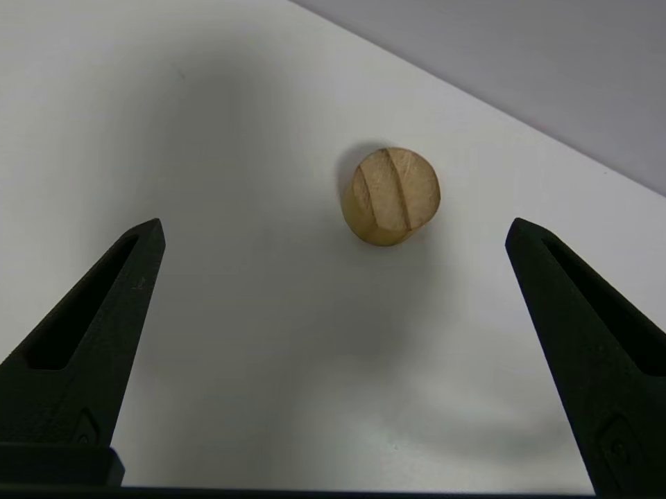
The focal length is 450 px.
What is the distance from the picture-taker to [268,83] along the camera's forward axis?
0.705 ft

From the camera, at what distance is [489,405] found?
0.19m

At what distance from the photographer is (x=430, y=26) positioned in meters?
0.22

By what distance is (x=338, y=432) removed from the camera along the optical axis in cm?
17.7

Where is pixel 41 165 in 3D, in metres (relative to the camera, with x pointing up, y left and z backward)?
(0.036, 0.126, -0.185)

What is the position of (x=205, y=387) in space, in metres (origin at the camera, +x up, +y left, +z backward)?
(-0.054, 0.050, -0.173)

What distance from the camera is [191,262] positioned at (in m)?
0.18

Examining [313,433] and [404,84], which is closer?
[313,433]

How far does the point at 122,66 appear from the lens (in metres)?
0.20

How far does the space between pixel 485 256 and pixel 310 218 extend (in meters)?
0.08

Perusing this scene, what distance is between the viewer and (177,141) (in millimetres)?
199

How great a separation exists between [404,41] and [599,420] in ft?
0.65

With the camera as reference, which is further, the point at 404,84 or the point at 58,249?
the point at 404,84

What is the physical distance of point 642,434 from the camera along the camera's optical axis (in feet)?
0.25

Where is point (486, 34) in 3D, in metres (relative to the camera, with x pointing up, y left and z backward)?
(0.097, -0.068, -0.210)

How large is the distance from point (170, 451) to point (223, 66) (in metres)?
0.17

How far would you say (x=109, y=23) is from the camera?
0.687 feet

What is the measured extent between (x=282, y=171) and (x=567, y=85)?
0.13 meters

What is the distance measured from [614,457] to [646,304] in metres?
0.16

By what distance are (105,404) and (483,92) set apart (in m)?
0.22
